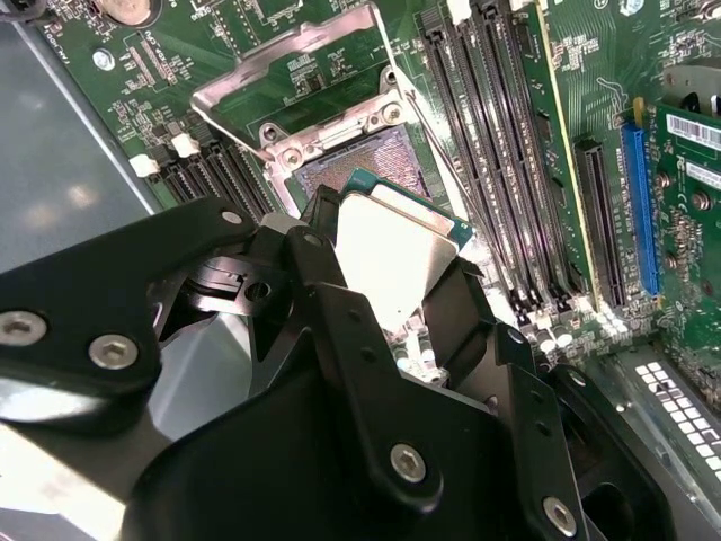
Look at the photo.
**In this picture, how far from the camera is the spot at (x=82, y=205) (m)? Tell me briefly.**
Seen from the camera, the spot at (x=82, y=205) lies at a depth of 0.195 m.

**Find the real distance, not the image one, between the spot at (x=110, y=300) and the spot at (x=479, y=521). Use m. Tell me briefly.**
Between the spot at (x=110, y=300) and the spot at (x=479, y=521), the distance is 0.068 m.

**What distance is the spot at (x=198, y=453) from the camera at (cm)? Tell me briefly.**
The z-distance from the camera to the spot at (x=198, y=453) is 6.1 cm.

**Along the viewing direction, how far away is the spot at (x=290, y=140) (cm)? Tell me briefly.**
Measured from the camera, the spot at (x=290, y=140) is 17.6 cm away.

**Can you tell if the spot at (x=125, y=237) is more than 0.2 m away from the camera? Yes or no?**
No.

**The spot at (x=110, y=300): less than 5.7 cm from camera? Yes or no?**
No.

